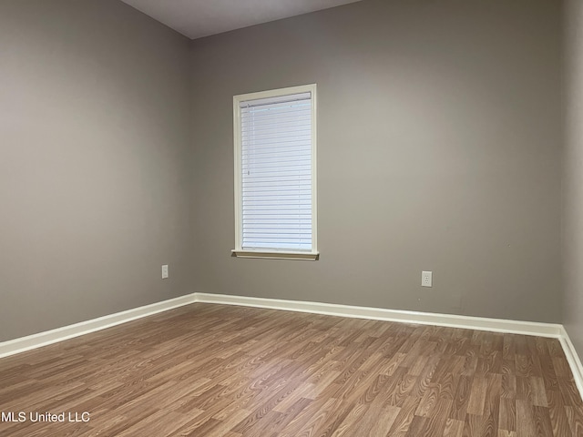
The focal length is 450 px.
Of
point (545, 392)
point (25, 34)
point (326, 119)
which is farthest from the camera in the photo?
point (326, 119)

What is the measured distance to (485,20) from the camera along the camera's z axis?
3469mm

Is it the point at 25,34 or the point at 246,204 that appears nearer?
the point at 25,34

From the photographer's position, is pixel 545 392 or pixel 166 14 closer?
pixel 545 392

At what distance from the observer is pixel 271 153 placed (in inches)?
171

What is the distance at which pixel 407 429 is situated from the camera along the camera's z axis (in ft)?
6.26

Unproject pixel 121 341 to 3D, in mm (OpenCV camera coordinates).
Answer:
(-1213, 882, 3232)

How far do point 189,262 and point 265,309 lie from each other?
992 millimetres

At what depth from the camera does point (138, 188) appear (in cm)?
402

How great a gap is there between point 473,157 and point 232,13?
2.44 m

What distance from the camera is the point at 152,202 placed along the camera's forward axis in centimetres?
419

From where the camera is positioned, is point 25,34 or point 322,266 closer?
point 25,34

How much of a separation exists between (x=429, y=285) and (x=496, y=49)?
1895 mm

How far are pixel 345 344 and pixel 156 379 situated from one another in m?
1.29

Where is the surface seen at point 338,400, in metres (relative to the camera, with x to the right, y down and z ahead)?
(0.23, 0.88, 2.20)

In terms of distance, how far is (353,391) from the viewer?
2311 millimetres

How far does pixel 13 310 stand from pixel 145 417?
155 centimetres

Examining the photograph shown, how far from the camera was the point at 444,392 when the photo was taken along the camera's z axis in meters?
2.28

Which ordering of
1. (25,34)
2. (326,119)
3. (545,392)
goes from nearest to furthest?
1. (545,392)
2. (25,34)
3. (326,119)

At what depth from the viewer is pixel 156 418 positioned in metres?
2.01

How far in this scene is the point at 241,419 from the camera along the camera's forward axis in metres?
2.00

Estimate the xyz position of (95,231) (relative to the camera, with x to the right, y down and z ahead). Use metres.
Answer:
(-1.55, 0.10, 3.58)

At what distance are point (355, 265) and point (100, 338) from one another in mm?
2116
